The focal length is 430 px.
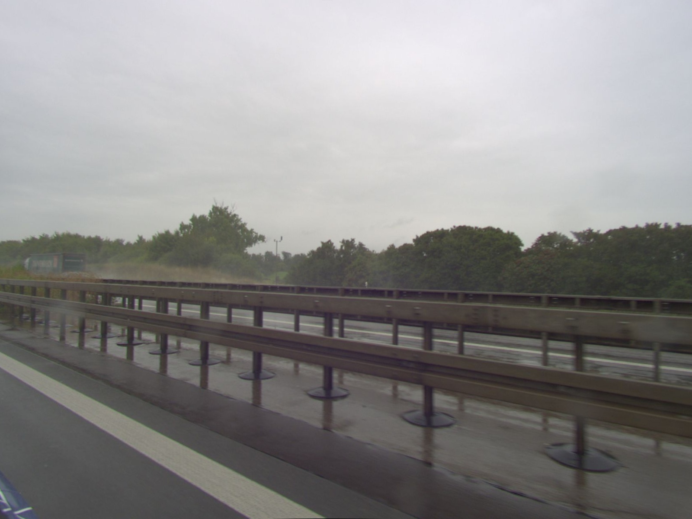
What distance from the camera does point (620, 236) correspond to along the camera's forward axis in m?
23.8

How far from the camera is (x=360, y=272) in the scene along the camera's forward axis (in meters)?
34.7

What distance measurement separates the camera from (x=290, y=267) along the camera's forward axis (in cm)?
3916

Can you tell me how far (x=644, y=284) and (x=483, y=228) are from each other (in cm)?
1074

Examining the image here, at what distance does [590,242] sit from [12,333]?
92.0 ft

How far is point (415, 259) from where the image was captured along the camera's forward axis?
31.6 meters

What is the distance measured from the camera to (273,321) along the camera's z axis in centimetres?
1341

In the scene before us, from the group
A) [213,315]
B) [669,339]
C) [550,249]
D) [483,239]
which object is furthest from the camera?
[483,239]

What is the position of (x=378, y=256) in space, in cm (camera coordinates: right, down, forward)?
(252, -21, 3428)

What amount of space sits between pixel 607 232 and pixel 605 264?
3.07 meters

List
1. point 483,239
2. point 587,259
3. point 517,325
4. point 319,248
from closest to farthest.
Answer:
point 517,325
point 587,259
point 483,239
point 319,248

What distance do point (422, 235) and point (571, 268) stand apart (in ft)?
36.6

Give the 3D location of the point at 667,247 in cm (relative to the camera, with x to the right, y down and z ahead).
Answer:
(1588, -58, 2196)

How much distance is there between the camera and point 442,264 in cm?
2934

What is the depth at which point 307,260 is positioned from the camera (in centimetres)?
3809

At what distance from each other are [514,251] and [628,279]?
6873 millimetres

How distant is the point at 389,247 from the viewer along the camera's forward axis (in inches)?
1351

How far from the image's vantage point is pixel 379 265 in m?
33.1

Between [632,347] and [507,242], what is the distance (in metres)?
26.7

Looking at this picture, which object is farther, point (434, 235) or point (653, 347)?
point (434, 235)

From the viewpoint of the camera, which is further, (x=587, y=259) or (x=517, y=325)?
(x=587, y=259)

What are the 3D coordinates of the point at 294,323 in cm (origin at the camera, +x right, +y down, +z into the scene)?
(-156, 187, 1289)

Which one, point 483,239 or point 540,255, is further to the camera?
point 483,239
